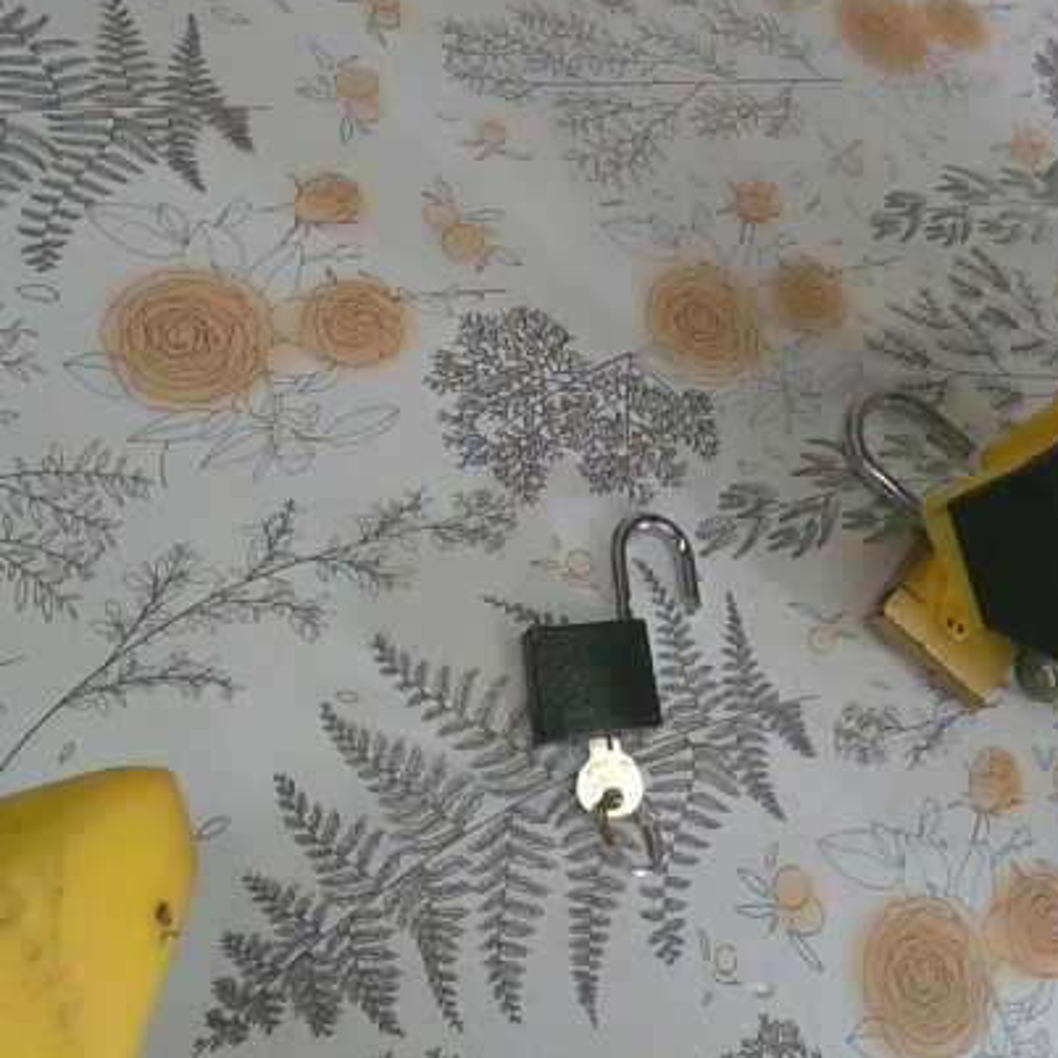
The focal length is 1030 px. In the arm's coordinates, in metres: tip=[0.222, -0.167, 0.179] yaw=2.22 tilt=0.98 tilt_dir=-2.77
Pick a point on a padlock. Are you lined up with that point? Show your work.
Padlock: pixel (588, 669)
Going straight down, the gripper lands at: (429, 899)
Error right in the image ≈ 0.031 m
Error up in the image ≈ 0.051 m
Image right, in the arm's axes = (cos(yaw), sin(yaw)) = (cos(2.22), sin(2.22)) = (-0.605, 0.797)
Image up, in the arm's axes = (-sin(yaw), cos(yaw)) = (-0.797, -0.605)
Move = error right · image right + error up · image up = 0.031 · (-0.605, 0.797) + 0.051 · (-0.797, -0.605) = (-0.059, -0.006) m
Goal = tip + move = (0.222, -0.167) + (-0.059, -0.006) = (0.163, -0.173) m
Distance to move = √((-0.059)² + (-0.006)²) = 0.059 m
Lined up (within 0.02 m)? 0.059 ≥ 0.02, so no
